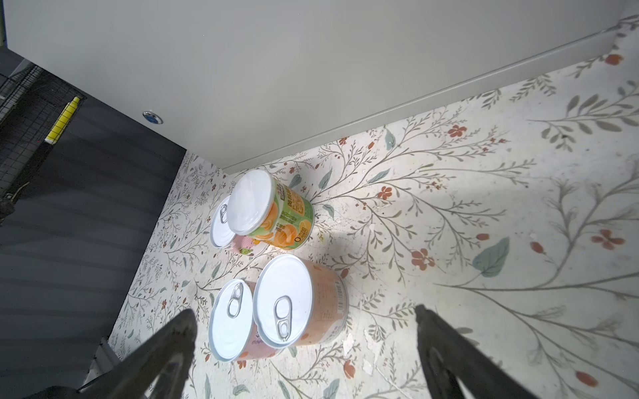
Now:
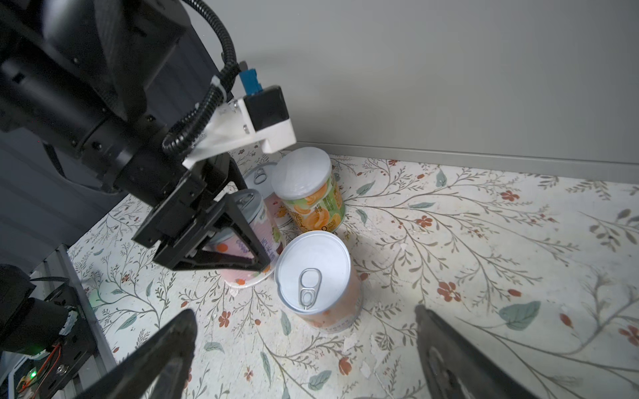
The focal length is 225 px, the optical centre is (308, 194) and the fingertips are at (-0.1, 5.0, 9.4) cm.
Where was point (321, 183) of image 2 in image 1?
[269, 204]
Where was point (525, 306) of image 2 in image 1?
[495, 248]
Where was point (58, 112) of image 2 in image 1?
out of view
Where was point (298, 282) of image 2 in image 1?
[274, 316]
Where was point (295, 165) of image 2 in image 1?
[242, 196]
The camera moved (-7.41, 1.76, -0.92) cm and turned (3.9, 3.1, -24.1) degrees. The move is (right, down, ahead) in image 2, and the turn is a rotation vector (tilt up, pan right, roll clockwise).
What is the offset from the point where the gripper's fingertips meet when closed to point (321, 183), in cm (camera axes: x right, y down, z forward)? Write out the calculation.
In image 1: (269, 204)
Lens distortion: small
Without the rotation = (269, 204) rotated by (-3.9, -3.1, 24.1) degrees = (253, 200)
Disparity in x = 253 - 321 = -68 px
Pixels from centre = 253 - 308 = -55 px
Depth = (focal length · move right - pixels from centre · move ahead) / disparity = (225 · (-7.41) - (-55) · (-0.92)) / (-68) = (-1667.25 - 50.6) / (-68) = -1717.85 / (-68) = 25.3 cm
Right of the camera ≈ 1.6 cm
Down from the camera ≈ -1.1 cm
From the fingertips = (right, down, depth) - fingertips = (1.6, -1.1, 25.3) - (-0.1, 5.0, 9.4) = (1.7, -6.1, 15.9) cm
Is that point where the fingertips would close? no
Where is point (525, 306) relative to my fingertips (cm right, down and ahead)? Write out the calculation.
In image 1: (495, 248)
Lens distortion: small
Without the rotation = (495, 248) rotated by (-3.9, -3.1, 24.1) degrees = (440, 331)
Disparity in x = 440 - 525 = -85 px
Pixels from centre = 440 - 308 = 132 px
Depth = (focal length · move right - pixels from centre · move ahead) / disparity = (225 · (-7.41) - 132 · (-0.92)) / (-85) = (-1667.25 - (-121.44)) / (-85) = -1545.81 / (-85) = 18.2 cm
Right of the camera ≈ 17.7 cm
Down from the camera ≈ 8.6 cm
From the fingertips = (right, down, depth) - fingertips = (17.7, 8.6, 18.2) - (-0.1, 5.0, 9.4) = (17.8, 3.6, 8.8) cm
Is that point where the fingertips would close? no
